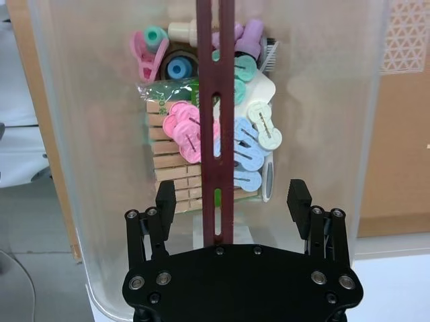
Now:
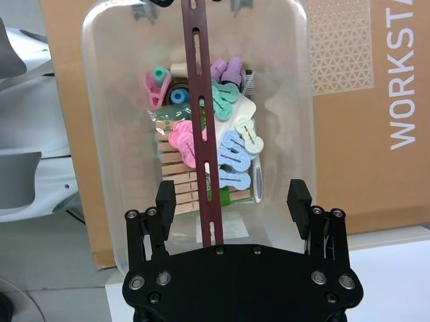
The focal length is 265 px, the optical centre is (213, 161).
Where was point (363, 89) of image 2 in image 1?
[409, 73]
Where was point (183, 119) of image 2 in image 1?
[183, 101]
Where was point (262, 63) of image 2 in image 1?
[288, 29]
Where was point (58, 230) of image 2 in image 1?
[41, 195]
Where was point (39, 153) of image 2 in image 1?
[3, 124]
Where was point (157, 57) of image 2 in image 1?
[151, 11]
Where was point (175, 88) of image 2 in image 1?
[173, 57]
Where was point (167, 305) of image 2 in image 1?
on the gripper
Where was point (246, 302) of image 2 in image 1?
on the gripper
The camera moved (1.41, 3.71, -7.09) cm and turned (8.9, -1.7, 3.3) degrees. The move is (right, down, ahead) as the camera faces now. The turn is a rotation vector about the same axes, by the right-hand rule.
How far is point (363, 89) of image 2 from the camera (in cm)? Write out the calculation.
Same point in image 1: (409, 73)
Lens distortion: small
Corrected for the turn = (409, 73) rotated by (-8.9, 1.7, -3.3) degrees = (409, 104)
Parallax in x = 409 − 363 = 46 px
Pixels from centre = 409 − 213 = 196 px
Depth = (focal length × move right − pixels from centre × move ahead) ÷ parallax = (265 × 1.41 − 196 × (-7.09)) ÷ 46 = (373.65 − (-1389.64)) ÷ 46 = 1763.29 ÷ 46 = 38.3 cm
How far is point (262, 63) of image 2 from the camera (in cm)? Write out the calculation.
Same point in image 1: (288, 29)
Lens distortion: small
Corrected for the turn = (288, 29) rotated by (-8.9, 1.7, -3.3) degrees = (285, 72)
Parallax in x = 285 − 262 = 23 px
Pixels from centre = 285 − 213 = 72 px
Depth = (focal length × move right − pixels from centre × move ahead) ÷ parallax = (265 × 1.41 − 72 × (-7.09)) ÷ 23 = (373.65 − (-510.48)) ÷ 23 = 884.13 ÷ 23 = 38.4 cm
